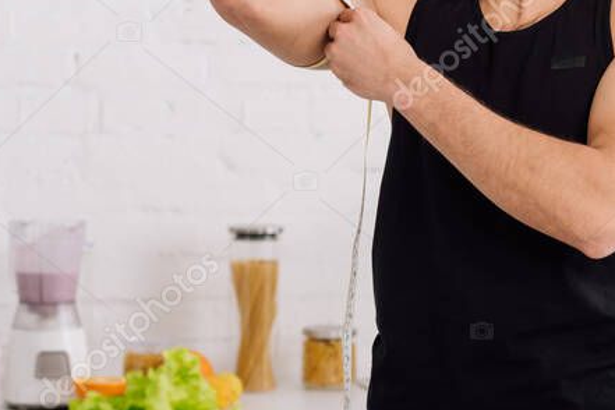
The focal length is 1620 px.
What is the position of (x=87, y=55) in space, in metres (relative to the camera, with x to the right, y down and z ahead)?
(-0.43, -0.29, 3.16)

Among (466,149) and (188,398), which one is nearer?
(188,398)

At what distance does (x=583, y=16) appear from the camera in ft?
6.65

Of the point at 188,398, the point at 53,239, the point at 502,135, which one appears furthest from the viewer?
the point at 53,239

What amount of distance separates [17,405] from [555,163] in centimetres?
139

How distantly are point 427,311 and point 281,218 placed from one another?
4.23 ft

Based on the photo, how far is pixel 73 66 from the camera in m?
3.16

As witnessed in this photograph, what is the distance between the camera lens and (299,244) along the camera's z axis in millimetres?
3281

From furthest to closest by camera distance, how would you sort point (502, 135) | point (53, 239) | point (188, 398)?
point (53, 239) → point (502, 135) → point (188, 398)

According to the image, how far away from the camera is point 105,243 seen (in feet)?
10.5

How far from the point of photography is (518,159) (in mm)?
1844

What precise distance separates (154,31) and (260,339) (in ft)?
2.09

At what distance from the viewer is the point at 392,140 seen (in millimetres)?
2111

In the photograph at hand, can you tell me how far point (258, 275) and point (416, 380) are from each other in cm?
113

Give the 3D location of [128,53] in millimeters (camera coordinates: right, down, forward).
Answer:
(-349, -296, 3179)

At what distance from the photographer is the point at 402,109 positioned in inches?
73.4

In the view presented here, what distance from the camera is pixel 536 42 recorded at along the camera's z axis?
203 cm

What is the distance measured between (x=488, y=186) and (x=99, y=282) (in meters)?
1.49

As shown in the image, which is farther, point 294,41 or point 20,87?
point 20,87

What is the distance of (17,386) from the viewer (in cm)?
292

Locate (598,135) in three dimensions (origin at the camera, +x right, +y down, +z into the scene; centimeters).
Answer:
(35, -8, 192)

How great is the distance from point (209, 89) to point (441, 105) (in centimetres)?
140

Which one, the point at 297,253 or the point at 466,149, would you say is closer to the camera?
the point at 466,149
